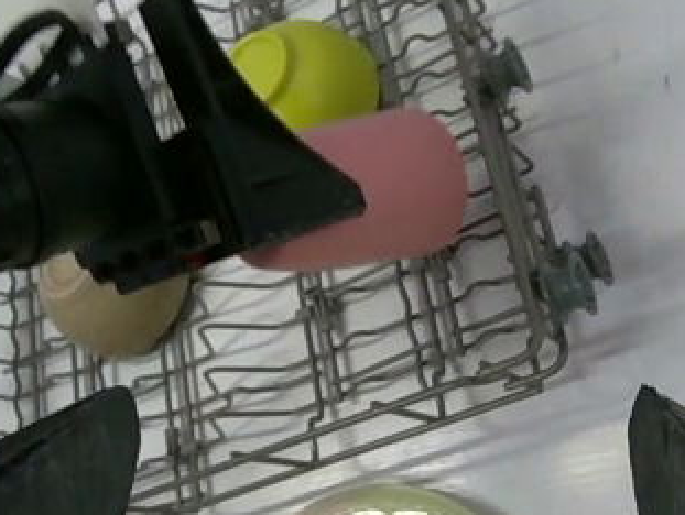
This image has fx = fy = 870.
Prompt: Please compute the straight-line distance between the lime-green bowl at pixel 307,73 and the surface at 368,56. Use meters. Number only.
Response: 0.05

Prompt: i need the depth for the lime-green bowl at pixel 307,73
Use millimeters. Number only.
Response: 530

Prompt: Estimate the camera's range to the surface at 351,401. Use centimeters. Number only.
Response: 52

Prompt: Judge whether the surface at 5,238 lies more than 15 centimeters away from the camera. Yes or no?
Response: Yes.

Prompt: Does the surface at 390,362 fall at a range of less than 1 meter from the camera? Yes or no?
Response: Yes.

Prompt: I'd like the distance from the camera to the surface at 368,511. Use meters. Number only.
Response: 0.48

